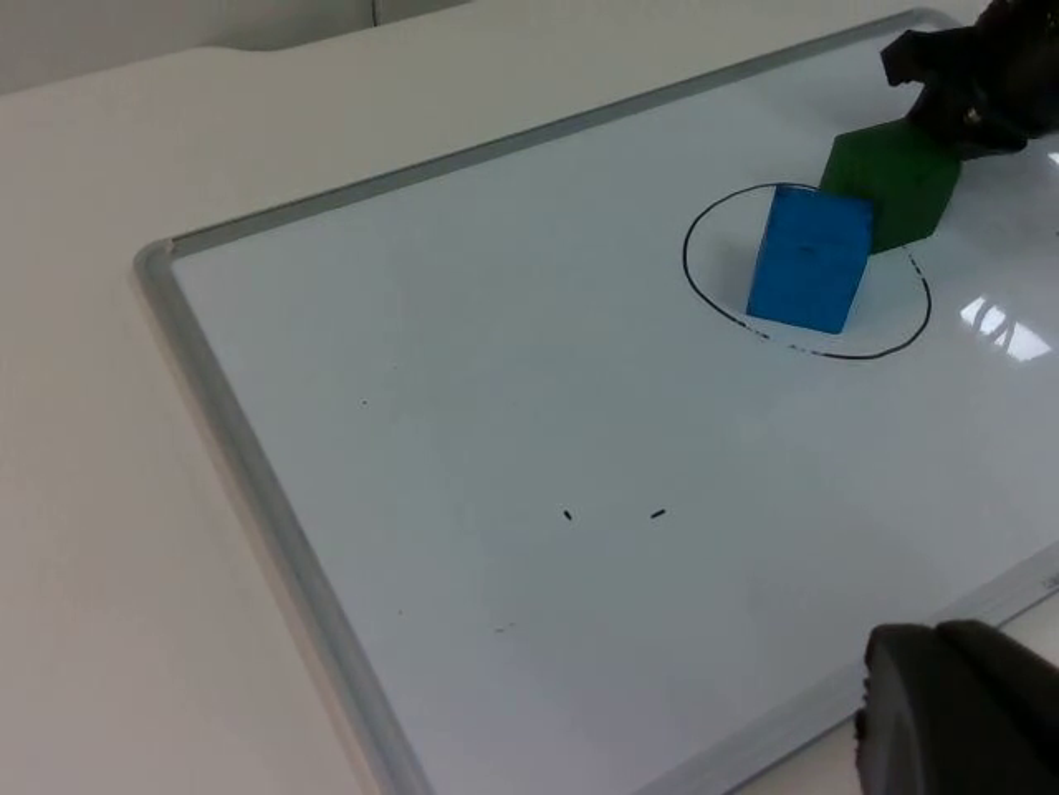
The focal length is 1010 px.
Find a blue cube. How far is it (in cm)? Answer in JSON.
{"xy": [814, 249], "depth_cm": 49.4}
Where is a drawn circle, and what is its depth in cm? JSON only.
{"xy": [891, 310], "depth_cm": 54.5}
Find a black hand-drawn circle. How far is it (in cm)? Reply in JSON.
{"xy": [730, 315], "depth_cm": 53.9}
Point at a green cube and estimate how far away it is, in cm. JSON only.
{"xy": [891, 166], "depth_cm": 53.1}
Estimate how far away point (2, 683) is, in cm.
39.5
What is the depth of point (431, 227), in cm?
57.7
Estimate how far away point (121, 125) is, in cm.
63.4
